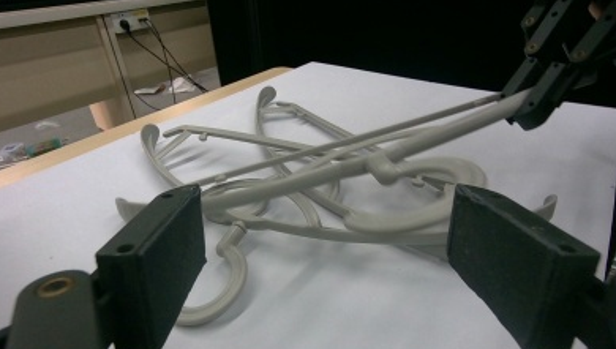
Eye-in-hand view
How far into the scene is the spot at pixel (x=569, y=75), counting from the camera (centimeters)? No need to be exact.
Answer:
22
How far into the scene is the spot at pixel (x=471, y=296), counting from the camera (centimeters)? No need to be exact.
Answer:
23
How far into the scene is the spot at pixel (x=33, y=92), counting from the camera (centimeters)? No need to be exact.
Answer:
126
How far into the scene is the spot at pixel (x=308, y=155), counting from the camera (centimeters)? No need to be exact.
Answer:
37
How far into the scene is the spot at pixel (x=111, y=248), counting from the camera (centimeters)? No need to be exact.
Answer:
6
How far into the scene is the spot at pixel (x=217, y=329), counting from the camera (centimeters)? No need to be exact.
Answer:
21
